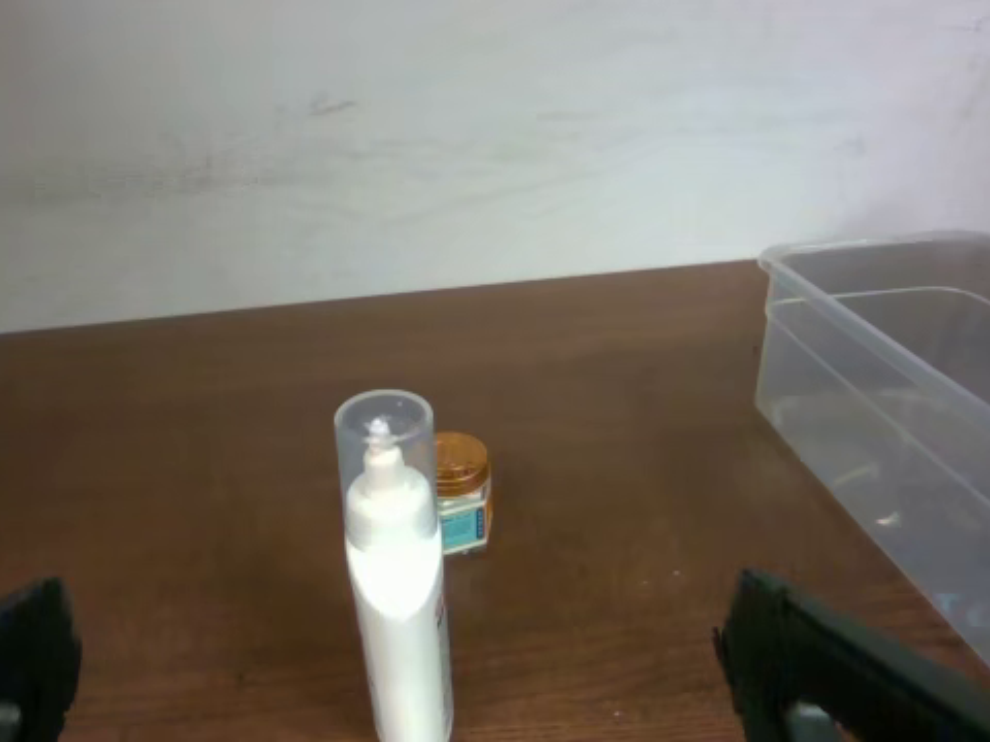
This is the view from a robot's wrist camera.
Question: How far is the small jar laterally from where the fingertips are?
Answer: Looks like 2.6 cm right.

Question: Side of the container @ (910,380) with respect to the end effector: left or right?
Answer: Right for the container @ (910,380).

Question: How far does the bottle @ (384,419) sit from the gripper fingertips?
Answer: 9.9 cm away.

Question: Would a 50 cm advance of the TCP along its approach vector fall short of the small jar? Yes or no?
Answer: no

Question: how far away is the container @ (910,380) from the camera in this shot
Answer: It's about 27.7 cm away.

